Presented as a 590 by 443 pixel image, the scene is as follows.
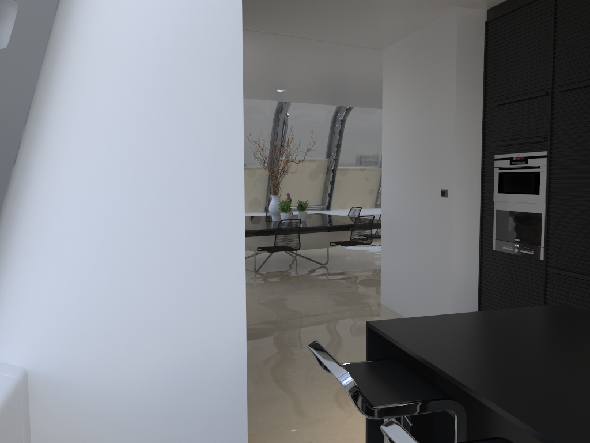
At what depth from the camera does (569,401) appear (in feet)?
4.51

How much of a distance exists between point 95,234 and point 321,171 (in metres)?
9.71

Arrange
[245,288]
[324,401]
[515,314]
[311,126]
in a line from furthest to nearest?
[311,126] > [324,401] > [245,288] > [515,314]

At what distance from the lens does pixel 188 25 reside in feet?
7.59

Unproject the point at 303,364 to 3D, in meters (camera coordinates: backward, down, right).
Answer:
(-4.04, 1.13, 0.07)

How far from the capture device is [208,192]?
7.86ft

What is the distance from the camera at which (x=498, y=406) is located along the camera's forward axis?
1.35 metres

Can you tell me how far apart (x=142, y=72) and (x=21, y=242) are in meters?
0.91

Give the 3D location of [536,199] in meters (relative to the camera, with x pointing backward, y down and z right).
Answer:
(-3.88, -0.16, 1.83)

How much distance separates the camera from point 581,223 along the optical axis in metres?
3.50

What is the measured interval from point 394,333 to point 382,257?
3987 millimetres

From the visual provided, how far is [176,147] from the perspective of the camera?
2.34 metres

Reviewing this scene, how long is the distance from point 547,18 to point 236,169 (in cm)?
279

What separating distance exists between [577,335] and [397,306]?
367 centimetres

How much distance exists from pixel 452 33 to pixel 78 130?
340 cm

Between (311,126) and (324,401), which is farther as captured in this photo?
(311,126)

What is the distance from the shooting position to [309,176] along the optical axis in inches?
460

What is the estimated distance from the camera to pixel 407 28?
4933 mm

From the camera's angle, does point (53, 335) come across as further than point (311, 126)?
No

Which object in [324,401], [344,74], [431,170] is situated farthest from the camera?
[344,74]

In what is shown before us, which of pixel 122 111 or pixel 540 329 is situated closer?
pixel 540 329

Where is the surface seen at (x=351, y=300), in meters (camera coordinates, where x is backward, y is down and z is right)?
(-6.14, 0.95, 0.68)

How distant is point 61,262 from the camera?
2259 mm
